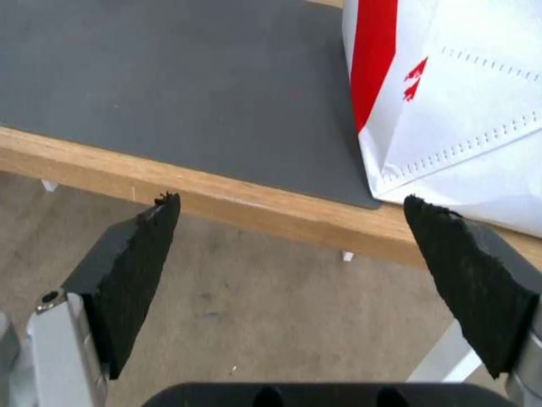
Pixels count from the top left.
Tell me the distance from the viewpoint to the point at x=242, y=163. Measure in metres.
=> 0.25 m from the camera.
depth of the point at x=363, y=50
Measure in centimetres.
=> About 23 cm.
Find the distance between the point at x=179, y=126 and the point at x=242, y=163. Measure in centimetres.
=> Somewhere around 7 cm.
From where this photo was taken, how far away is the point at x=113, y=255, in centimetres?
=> It's 8 cm away.
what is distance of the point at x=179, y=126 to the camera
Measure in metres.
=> Roughly 0.26 m from the viewpoint.
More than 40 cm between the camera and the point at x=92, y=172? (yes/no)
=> no
